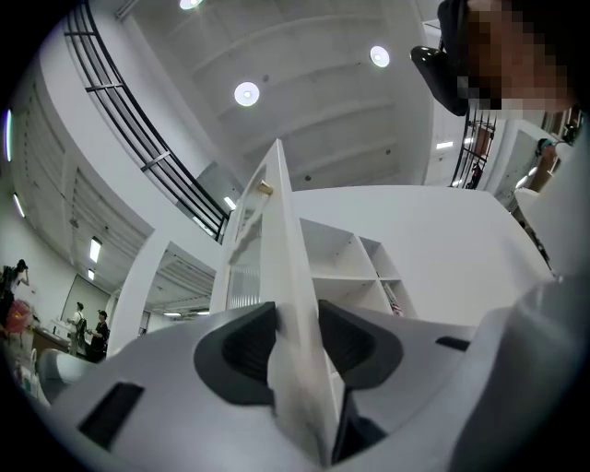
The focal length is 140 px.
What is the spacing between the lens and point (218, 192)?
3826mm

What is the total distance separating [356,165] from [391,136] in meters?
1.639

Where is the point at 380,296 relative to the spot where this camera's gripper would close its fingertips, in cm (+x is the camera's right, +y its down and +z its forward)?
(39.8, 23.2, 47.3)

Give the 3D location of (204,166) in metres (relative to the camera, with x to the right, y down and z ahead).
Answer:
(-2.023, -1.566, 2.570)

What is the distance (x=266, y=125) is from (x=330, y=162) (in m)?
2.299

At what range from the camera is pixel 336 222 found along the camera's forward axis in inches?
53.26

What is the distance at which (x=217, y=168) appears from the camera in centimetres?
329.1

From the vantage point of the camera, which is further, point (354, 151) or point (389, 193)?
point (354, 151)

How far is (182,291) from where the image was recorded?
2.642 metres

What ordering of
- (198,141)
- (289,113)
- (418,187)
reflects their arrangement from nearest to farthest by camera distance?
1. (418,187)
2. (198,141)
3. (289,113)

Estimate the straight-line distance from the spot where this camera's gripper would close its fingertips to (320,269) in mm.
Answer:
764

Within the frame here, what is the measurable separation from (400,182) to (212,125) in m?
6.822

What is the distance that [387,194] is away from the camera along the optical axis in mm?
1454

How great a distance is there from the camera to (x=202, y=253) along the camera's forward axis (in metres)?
1.665

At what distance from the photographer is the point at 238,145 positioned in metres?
3.532

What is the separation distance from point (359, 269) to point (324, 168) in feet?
14.693

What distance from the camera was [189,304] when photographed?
10.956 ft

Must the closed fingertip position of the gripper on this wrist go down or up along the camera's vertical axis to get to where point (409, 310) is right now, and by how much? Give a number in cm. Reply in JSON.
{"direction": "down", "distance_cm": 37.4}

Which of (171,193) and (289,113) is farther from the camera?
(289,113)

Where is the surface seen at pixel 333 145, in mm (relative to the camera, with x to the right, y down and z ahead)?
(1178, -2898, 3853)

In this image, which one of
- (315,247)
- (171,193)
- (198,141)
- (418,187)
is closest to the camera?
(315,247)

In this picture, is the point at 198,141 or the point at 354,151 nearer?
the point at 198,141

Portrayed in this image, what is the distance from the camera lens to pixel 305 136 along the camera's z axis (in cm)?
362.7

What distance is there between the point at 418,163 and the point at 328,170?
3.641m

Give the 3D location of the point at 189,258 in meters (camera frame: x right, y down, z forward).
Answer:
(-1.361, 0.276, 1.527)

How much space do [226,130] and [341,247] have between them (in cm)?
443.1

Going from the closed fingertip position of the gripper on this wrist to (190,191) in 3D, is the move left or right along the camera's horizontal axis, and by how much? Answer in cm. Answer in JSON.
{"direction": "left", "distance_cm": 171.9}
